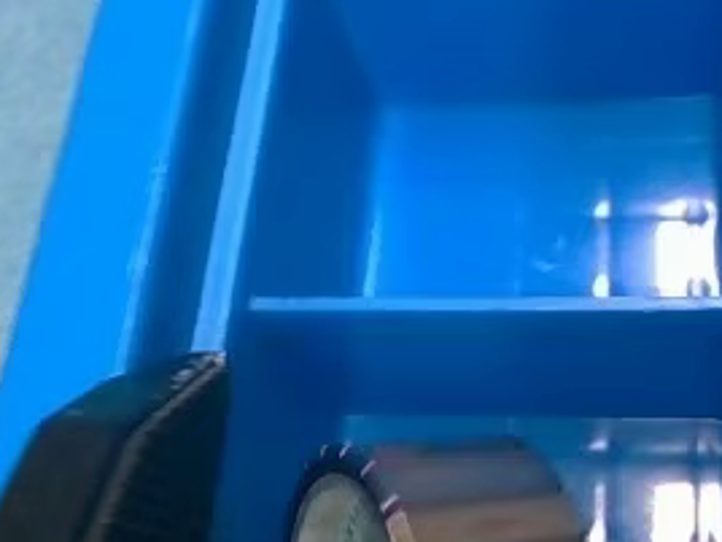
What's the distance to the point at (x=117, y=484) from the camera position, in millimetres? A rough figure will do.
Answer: Approximately 75 millimeters.
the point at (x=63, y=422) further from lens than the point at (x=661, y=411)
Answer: No.
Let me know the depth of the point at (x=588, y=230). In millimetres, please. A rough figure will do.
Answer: It's roughly 152 millimeters from the lens.
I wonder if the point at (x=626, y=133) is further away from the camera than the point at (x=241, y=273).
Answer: Yes.
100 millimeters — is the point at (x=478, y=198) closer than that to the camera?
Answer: No.
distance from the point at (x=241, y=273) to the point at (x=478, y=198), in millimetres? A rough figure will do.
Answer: About 49 millimeters, straight-line.
